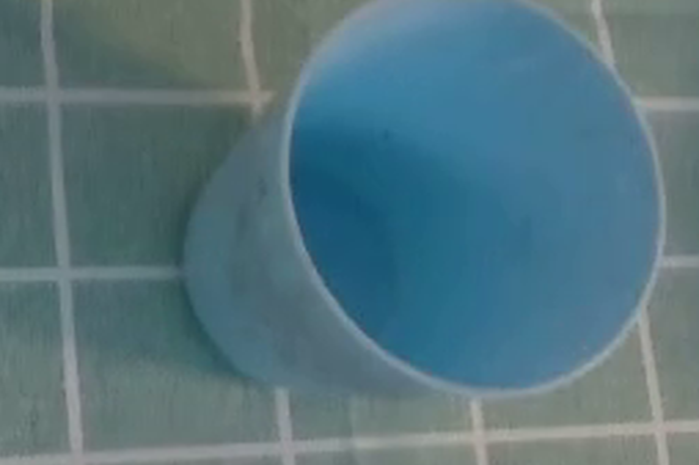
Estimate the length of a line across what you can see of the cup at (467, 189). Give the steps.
Actual span ≈ 9.9 cm
Endpoints: (205, 189), (661, 189)
Span in the image = 661 - 205 = 456 px
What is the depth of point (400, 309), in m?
0.411
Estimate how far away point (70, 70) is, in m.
0.415
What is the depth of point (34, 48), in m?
0.414
